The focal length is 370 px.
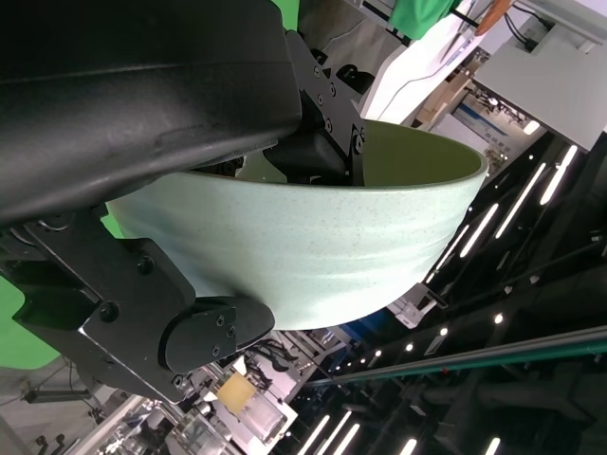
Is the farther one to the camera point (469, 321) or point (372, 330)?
point (372, 330)

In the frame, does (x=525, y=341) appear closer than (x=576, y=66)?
No

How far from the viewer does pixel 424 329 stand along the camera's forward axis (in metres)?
5.890

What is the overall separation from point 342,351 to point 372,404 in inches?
40.63

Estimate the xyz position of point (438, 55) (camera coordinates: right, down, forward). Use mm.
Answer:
(392, -524, 1112)

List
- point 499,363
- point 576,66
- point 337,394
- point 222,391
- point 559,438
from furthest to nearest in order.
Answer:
point 337,394 → point 499,363 → point 559,438 → point 222,391 → point 576,66

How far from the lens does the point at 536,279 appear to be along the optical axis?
4182 millimetres

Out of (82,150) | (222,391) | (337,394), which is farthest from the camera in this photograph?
(337,394)

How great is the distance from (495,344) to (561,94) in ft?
13.081

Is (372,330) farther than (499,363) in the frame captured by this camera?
Yes

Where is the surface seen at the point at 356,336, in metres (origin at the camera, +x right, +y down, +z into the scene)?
(0.855, 2.002, 6.791)

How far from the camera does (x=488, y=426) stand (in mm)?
4150

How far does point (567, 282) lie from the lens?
3.664 metres

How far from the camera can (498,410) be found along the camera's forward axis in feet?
13.524

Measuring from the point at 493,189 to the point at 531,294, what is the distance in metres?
2.099

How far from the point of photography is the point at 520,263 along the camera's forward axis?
15.175 ft

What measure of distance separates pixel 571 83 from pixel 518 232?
189.08 inches

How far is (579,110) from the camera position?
37.32 inches

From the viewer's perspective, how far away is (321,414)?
21.367 feet

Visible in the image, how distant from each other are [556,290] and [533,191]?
1.877m

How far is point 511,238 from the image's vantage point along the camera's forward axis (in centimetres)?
521.9

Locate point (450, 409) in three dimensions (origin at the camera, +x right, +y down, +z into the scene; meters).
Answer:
(1.696, 2.173, 4.394)
